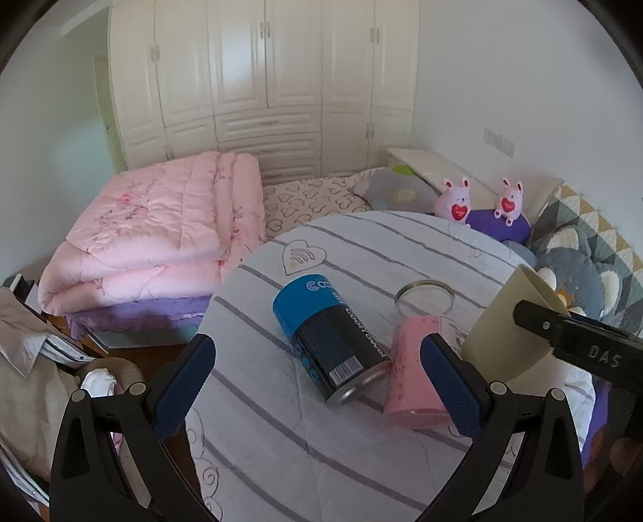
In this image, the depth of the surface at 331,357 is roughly 18.0 cm.
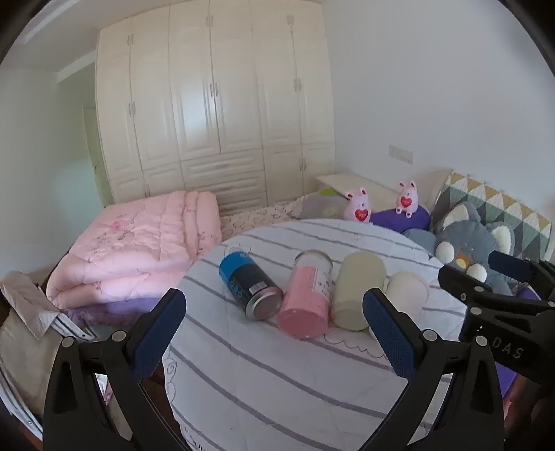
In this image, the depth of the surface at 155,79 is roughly 137.8 cm.
